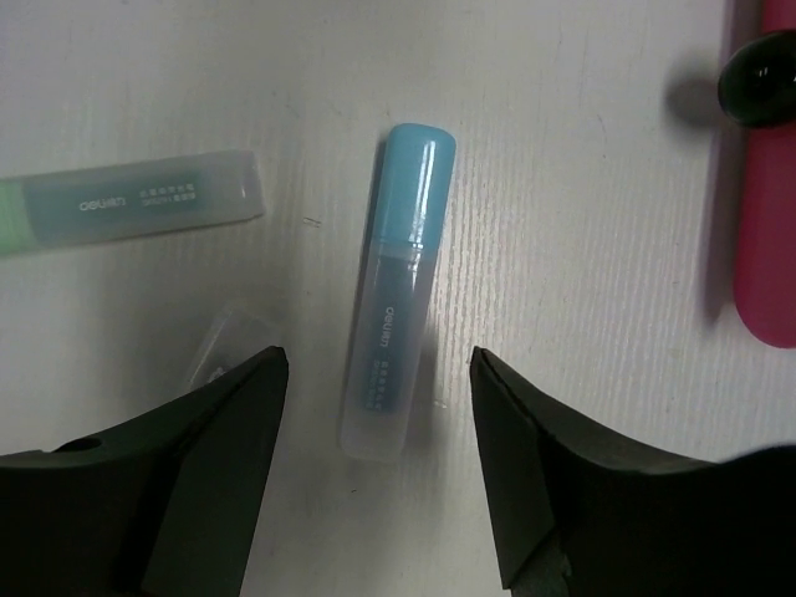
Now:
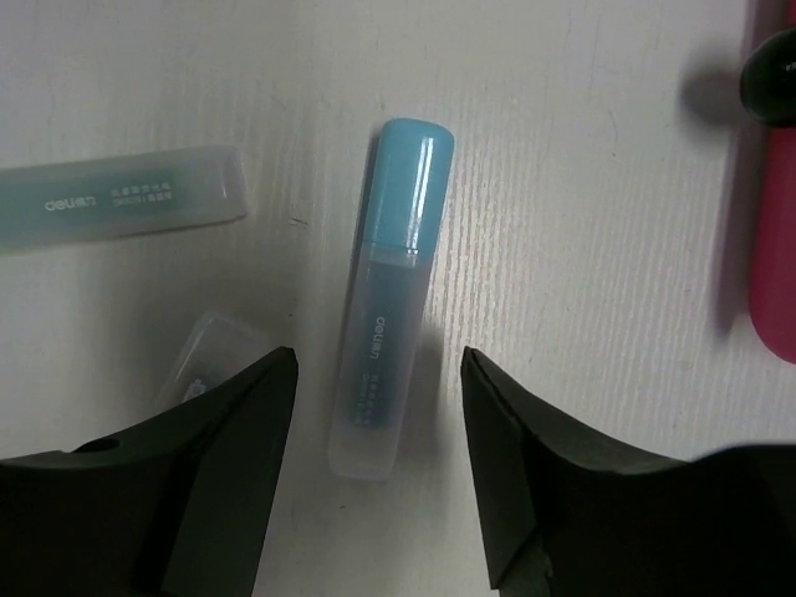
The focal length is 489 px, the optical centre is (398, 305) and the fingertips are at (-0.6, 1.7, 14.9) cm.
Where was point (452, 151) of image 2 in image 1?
[453, 153]
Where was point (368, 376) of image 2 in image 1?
[379, 362]
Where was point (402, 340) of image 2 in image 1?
[409, 329]
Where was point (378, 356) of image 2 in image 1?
[387, 344]
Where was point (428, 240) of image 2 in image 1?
[433, 236]
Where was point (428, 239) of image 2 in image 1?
[433, 235]
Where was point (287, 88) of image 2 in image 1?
[300, 98]
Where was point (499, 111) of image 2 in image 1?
[496, 117]
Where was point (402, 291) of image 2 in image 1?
[409, 283]
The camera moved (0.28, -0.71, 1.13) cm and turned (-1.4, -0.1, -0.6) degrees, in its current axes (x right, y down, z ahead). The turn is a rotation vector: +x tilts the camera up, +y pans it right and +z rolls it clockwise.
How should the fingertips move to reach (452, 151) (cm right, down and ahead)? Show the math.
Match in image 1: (453, 153)
Lens distortion: small
With the camera's turn undone = (453, 153) rotated by (1.4, 0.1, 0.6) degrees = (456, 140)
Shift in y = 140 - 151 = -11 px
Pixels from centre = 140 - 305 = -165 px
Depth = (focal length * move down - pixels from centre * move ahead) / shift = (489 * (-0.71) - (-165) * 1.13) / (-11) = (-347.19 - (-186.45)) / (-11) = -160.74 / (-11) = 14.6 cm
Right of the camera = (x - centre x) * depth / focal length = (452 - 398) * 14.6 / 489 = 1.6 cm
Down from the camera = (y - centre y) * depth / focal length = (151 - 305) * 14.6 / 489 = -4.6 cm
From the fingertips = (right, down, depth) - fingertips = (1.6, -4.6, 14.6) - (-0.6, 1.7, 14.9) = (2.2, -6.3, -0.3) cm
If I closed now, would that point be between the fingertips? no
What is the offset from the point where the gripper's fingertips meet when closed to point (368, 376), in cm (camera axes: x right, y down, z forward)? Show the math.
Match in image 1: (379, 362)
Lens distortion: small
With the camera's turn undone = (379, 362) rotated by (1.4, 0.1, 0.6) degrees = (379, 350)
Shift in y = 350 - 376 = -26 px
Pixels from centre = 350 - 305 = 45 px
Depth = (focal length * move down - pixels from centre * move ahead) / shift = (489 * (-0.71) - 45 * 1.13) / (-26) = (-347.19 - 50.85) / (-26) = -398.04 / (-26) = 15.3 cm
Right of the camera = (x - centre x) * depth / focal length = (368 - 398) * 15.3 / 489 = -0.9 cm
Down from the camera = (y - centre y) * depth / focal length = (376 - 305) * 15.3 / 489 = 2.2 cm
From the fingertips = (right, down, depth) - fingertips = (-0.9, 2.2, 15.3) - (-0.6, 1.7, 14.9) = (-0.3, 0.5, 0.4) cm
If I closed now, would that point be between the fingertips? yes
